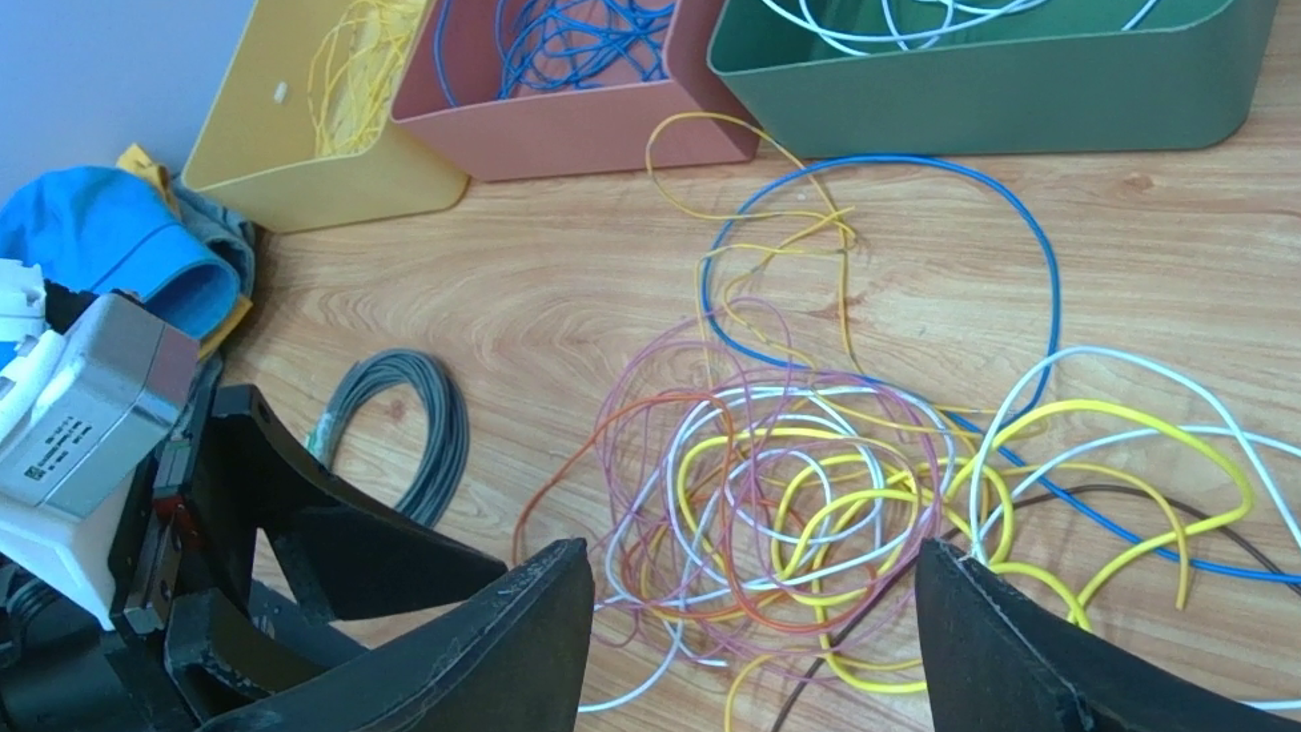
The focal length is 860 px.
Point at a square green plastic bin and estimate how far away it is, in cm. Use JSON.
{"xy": [1039, 83], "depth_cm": 26.7}
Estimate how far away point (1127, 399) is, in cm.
26.6
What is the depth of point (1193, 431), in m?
0.251
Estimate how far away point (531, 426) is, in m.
0.404
